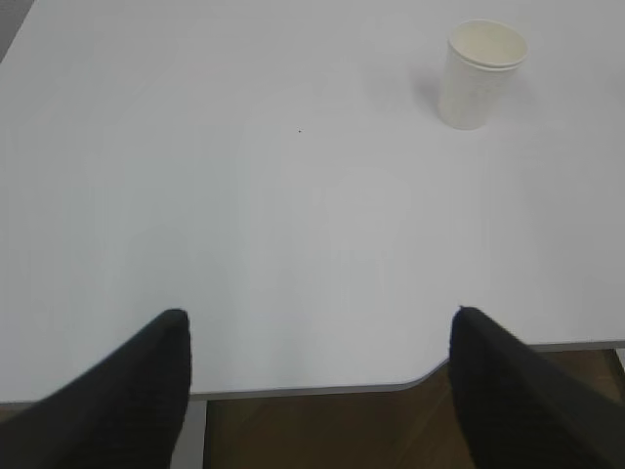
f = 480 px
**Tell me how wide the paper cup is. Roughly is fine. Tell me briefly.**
The physical width of the paper cup comes out to 6 cm.

